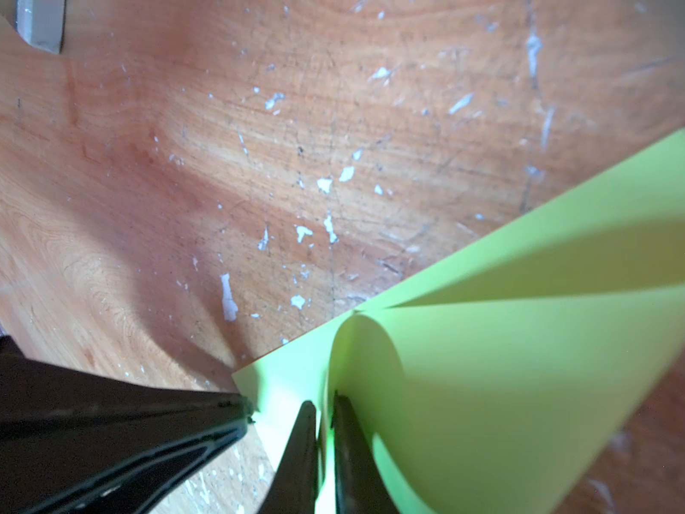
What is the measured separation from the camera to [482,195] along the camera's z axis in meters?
0.071

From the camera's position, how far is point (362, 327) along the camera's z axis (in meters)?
0.091

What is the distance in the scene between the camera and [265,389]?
117 mm

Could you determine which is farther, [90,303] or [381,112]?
[90,303]

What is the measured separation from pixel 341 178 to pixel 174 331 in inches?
4.73

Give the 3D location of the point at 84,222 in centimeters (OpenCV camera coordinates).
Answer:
(-17.4, -2.2, 18.2)

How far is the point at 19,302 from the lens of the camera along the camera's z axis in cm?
29.6

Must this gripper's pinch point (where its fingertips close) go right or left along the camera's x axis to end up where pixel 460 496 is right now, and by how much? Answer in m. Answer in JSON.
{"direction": "right", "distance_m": 0.038}

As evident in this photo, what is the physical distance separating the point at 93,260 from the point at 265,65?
0.178m

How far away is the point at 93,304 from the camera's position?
0.636 ft

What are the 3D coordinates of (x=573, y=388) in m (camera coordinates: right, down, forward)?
(0.050, 0.027, 0.066)

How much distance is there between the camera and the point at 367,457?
0.071 m

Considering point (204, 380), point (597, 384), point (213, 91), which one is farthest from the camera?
point (204, 380)

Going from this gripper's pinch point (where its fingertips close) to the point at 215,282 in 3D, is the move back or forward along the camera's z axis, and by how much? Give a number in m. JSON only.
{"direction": "forward", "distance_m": 0.028}

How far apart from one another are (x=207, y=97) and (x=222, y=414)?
0.113 meters

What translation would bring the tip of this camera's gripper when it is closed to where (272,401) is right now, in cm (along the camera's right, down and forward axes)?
(-2.3, 0.5, 1.9)

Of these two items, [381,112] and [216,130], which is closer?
[381,112]

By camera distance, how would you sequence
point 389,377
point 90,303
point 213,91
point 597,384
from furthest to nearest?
1. point 90,303
2. point 213,91
3. point 389,377
4. point 597,384

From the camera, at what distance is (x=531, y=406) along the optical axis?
0.071 m

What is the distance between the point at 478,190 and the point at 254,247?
0.078 meters

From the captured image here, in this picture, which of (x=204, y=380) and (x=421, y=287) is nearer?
(x=421, y=287)

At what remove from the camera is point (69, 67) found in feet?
0.538

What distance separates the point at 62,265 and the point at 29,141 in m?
0.098

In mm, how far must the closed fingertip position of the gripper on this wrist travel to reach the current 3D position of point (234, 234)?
71

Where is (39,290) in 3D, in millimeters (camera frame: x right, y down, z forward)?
(-285, 30, 253)

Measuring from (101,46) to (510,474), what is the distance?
0.242 metres

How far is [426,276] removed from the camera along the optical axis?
0.079 metres
